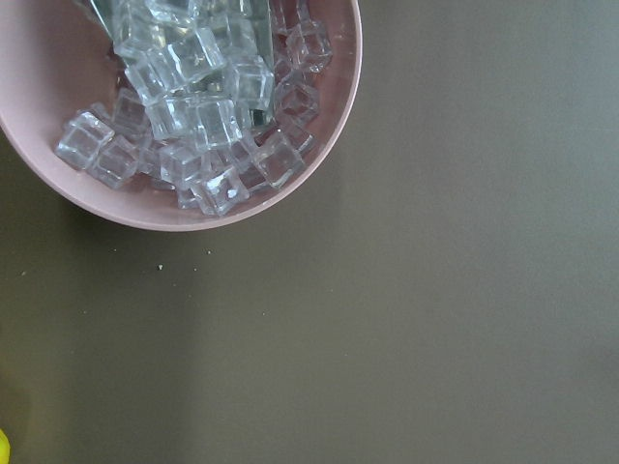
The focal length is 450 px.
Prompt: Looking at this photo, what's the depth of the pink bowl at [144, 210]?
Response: 26.1 centimeters

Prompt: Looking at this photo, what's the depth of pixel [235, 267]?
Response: 33.6 centimeters

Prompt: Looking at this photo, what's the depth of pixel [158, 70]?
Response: 24.4 centimeters

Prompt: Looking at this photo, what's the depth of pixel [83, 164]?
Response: 26.4 centimeters

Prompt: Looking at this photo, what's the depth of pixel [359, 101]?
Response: 33.6 centimeters

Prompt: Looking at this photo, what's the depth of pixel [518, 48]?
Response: 34.1 centimeters

